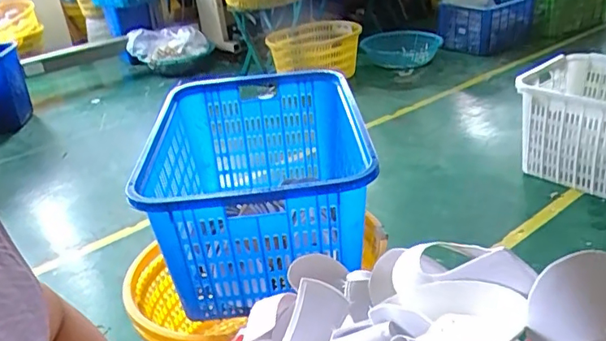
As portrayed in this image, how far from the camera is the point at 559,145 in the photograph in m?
2.145

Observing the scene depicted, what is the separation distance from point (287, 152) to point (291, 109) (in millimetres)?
125

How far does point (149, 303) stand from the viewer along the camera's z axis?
132.0cm

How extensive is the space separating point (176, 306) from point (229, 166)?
1.382ft

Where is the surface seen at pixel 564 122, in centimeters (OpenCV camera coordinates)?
(100.5, -18.6, 206.1)

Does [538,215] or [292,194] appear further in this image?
[538,215]

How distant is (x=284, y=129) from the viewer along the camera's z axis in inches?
59.45

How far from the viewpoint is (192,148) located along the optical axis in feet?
4.914

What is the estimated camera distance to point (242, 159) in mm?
1514

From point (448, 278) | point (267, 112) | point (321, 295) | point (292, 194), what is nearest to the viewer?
point (448, 278)

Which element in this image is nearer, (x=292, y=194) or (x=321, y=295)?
(x=321, y=295)

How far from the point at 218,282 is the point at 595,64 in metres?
2.304

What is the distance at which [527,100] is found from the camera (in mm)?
2199

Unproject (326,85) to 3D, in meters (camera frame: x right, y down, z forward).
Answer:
(0.063, -0.223, 1.409)

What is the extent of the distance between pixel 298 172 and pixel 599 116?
44.63 inches

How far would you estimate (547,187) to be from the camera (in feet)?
7.245

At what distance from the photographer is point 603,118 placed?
189.0 cm

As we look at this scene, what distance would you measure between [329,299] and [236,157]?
962 millimetres

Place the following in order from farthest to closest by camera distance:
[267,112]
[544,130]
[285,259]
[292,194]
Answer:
[544,130] > [267,112] > [285,259] > [292,194]

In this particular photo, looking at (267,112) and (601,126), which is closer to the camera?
(267,112)

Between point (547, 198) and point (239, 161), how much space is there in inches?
55.00

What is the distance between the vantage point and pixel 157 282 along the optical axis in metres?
1.317

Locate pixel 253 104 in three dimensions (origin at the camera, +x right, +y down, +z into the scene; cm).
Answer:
(-13.7, -18.4, 149.1)
